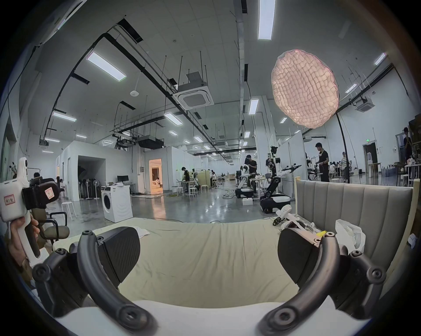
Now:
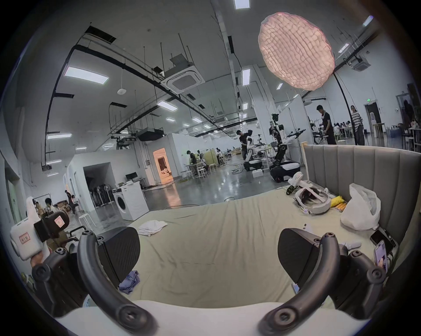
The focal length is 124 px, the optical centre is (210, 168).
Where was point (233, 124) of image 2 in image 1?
[232, 150]
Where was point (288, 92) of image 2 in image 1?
[291, 127]
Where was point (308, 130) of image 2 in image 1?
[303, 166]
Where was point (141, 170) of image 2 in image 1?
[133, 175]
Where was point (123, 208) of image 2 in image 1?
[108, 207]
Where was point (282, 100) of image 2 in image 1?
[284, 134]
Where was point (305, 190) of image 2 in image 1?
[292, 223]
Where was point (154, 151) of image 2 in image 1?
[151, 160]
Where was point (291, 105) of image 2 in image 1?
[291, 140]
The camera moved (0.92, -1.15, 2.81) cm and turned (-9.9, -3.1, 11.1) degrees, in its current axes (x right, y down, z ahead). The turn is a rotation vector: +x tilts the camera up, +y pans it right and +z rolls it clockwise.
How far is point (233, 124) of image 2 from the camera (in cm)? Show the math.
Match in image 1: (232, 150)
Lens distortion: small
Corrected for the turn = (232, 150) rotated by (9.9, 3.1, -11.1) degrees = (234, 122)
Parallax in y = 122 - 124 = -2 px, too small to triangulate
Estimated depth ~ 741.5 cm
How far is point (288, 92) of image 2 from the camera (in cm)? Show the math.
Match in image 1: (291, 127)
Lens distortion: too large to triangulate
Estimated depth ~ 658.3 cm
